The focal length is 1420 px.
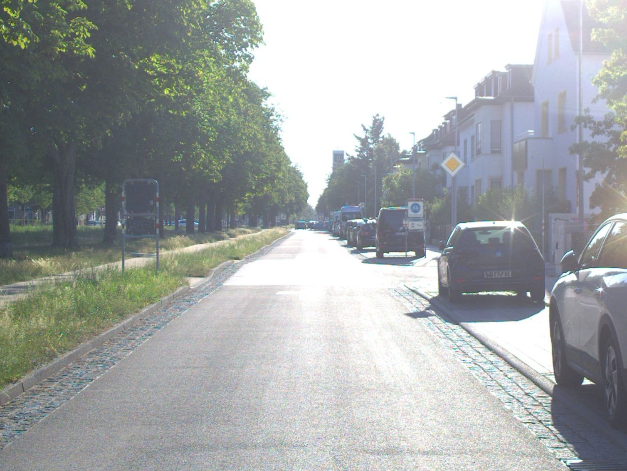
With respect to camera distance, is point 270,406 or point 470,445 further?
point 270,406

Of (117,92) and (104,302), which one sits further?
(117,92)

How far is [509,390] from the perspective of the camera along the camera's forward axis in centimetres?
1346

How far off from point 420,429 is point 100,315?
10.2m

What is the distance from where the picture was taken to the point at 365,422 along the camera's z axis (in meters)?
11.2

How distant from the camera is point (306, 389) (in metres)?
13.1

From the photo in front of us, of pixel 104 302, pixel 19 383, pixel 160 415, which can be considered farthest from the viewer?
pixel 104 302

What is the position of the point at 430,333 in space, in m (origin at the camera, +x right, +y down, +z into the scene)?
(1.62, 1.34, 19.71)

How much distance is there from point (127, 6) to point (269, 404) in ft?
87.5

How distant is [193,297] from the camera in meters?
27.3

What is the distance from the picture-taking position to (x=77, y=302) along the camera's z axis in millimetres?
22105

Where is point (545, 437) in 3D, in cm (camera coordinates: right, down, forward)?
(174, 150, 1066)

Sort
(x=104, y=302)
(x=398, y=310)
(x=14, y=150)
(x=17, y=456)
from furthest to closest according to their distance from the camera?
(x=14, y=150) → (x=398, y=310) → (x=104, y=302) → (x=17, y=456)

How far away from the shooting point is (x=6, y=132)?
1550 inches

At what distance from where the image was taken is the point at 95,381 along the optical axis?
1397cm

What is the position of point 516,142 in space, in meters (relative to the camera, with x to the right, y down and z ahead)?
(10.32, -4.68, 72.33)

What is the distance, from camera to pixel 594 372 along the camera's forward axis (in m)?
12.0

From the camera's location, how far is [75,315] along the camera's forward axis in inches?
713

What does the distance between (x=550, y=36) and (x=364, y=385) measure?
48.6 m

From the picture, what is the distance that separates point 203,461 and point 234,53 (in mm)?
41266

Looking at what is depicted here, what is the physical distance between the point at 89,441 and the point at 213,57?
39881 mm

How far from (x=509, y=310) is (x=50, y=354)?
427 inches

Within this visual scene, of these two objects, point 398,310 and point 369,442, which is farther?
point 398,310
